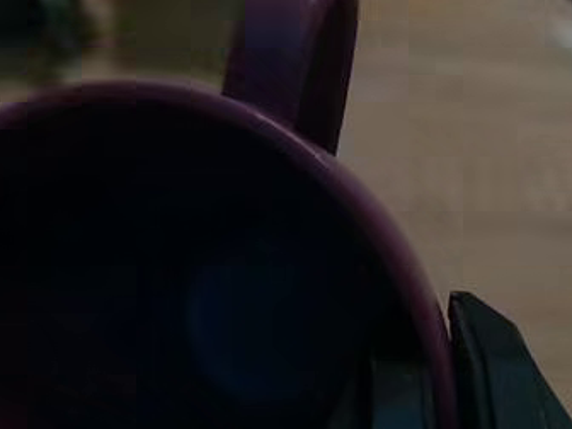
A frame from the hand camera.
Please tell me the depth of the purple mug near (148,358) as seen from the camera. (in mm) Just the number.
139
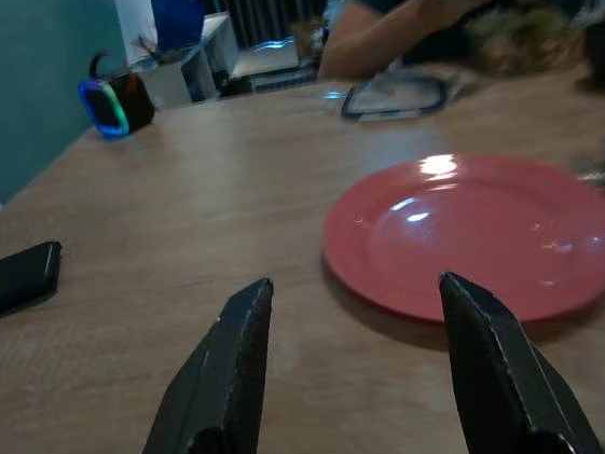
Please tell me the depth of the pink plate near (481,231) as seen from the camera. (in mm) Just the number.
312
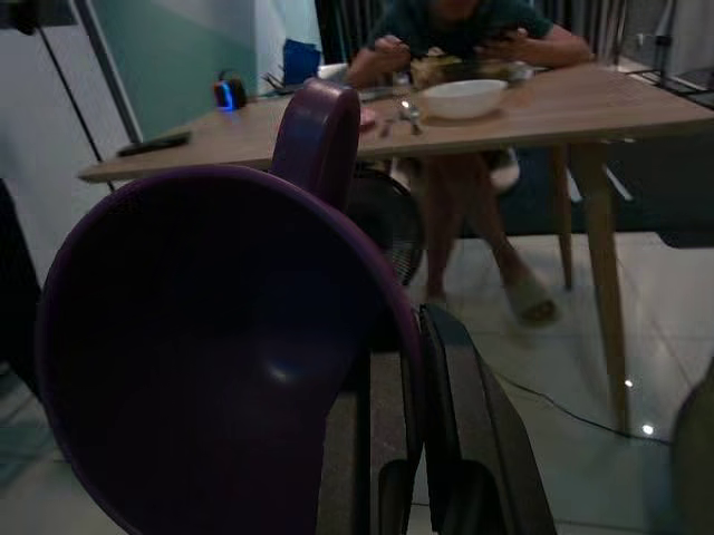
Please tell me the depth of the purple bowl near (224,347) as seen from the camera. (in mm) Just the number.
136
